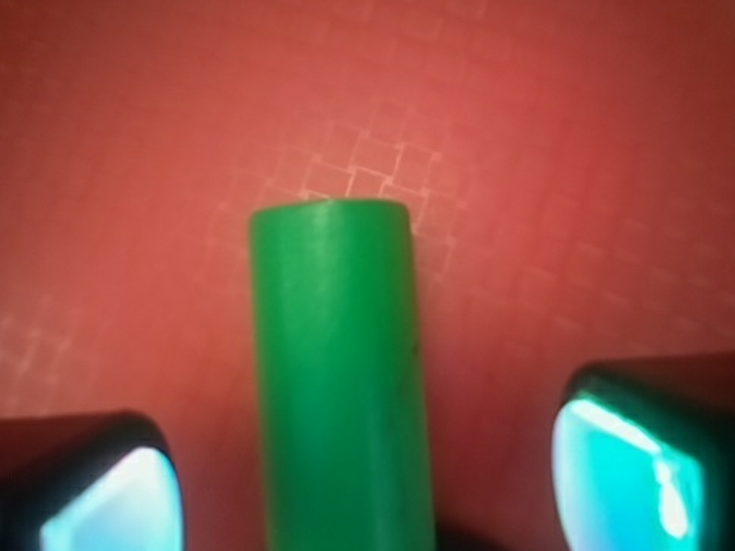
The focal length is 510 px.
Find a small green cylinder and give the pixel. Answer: 342,409
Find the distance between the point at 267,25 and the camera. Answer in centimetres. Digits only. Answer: 11.4
